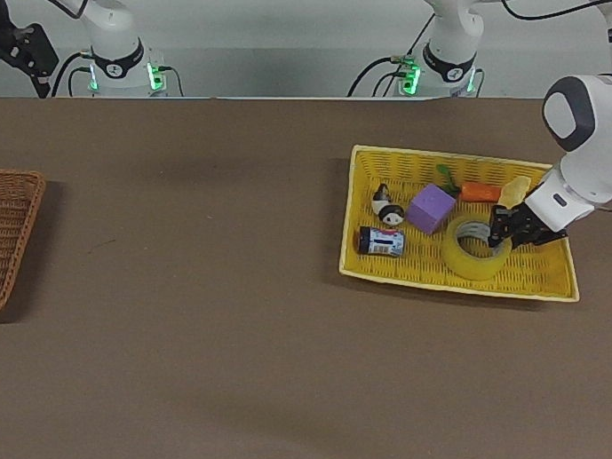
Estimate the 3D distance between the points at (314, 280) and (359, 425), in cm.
25.2
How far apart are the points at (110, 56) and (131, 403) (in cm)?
79.0
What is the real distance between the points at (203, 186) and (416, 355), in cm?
51.1
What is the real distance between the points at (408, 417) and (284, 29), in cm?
137.6
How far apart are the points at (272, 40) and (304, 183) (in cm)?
93.9
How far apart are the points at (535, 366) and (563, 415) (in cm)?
8.0
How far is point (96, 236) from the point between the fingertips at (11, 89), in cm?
37.6
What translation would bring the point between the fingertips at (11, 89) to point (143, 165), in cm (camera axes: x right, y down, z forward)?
7.4, 7.4, 41.8
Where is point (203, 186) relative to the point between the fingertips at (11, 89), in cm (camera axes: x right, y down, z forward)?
20.3, 11.9, 38.7
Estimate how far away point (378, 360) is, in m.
0.891
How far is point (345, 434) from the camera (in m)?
0.821
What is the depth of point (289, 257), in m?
1.003
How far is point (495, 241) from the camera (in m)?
0.968
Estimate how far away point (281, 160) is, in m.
1.143
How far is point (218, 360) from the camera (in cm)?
88.9
